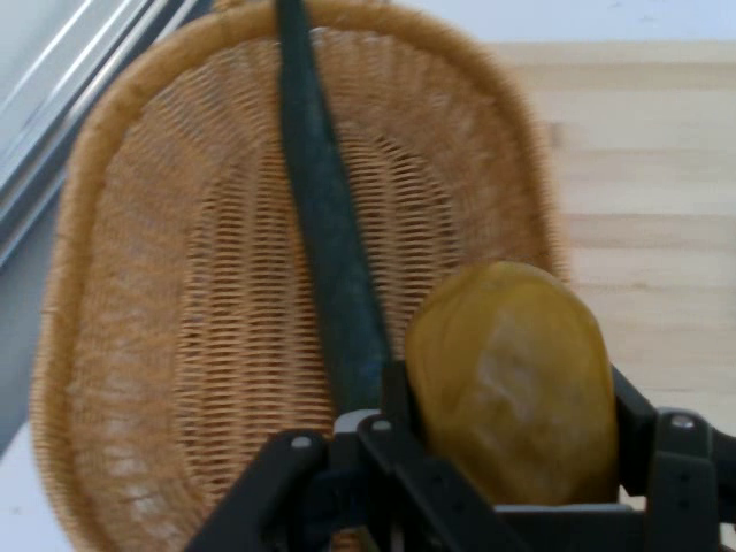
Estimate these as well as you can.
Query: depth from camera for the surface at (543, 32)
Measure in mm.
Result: ~498 millimeters
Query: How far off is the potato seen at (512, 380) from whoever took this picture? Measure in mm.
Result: ~144 millimeters
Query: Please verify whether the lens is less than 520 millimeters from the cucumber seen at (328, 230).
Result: Yep
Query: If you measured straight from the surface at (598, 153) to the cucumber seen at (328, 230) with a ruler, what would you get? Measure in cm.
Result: ~19.7 centimeters
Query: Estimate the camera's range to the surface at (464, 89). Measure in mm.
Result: ~426 millimeters
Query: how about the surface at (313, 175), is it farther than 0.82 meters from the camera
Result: Nope
